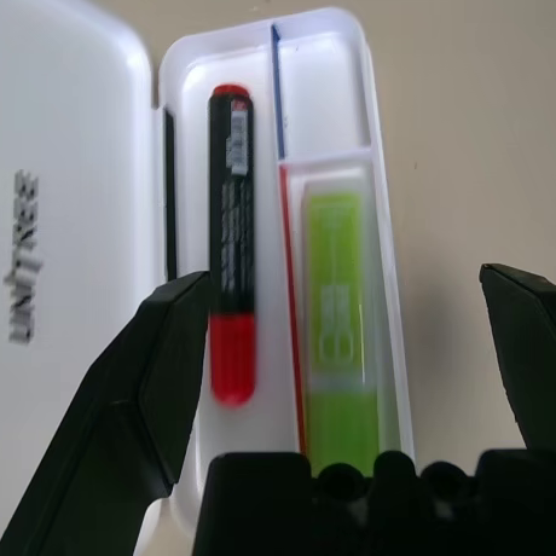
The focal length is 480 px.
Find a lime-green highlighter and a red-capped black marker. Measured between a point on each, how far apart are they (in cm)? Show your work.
Lime-green highlighter: pixel (340, 398), depth ~ 16.6 cm
Red-capped black marker: pixel (232, 256), depth ~ 17.8 cm
Gap in the image plane ~ 6.3 cm
Depth gap = 17.8 - 16.6 = 1.2 cm
Distance = sqrt(gap in the image plane**2 + depth gap**2) = sqrt(6.3**2 + 1.2**2) = 6.4 cm
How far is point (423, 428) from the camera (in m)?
0.171
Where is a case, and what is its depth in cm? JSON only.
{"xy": [39, 81], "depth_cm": 16.0}
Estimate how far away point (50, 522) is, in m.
0.061
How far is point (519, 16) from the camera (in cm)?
19.1
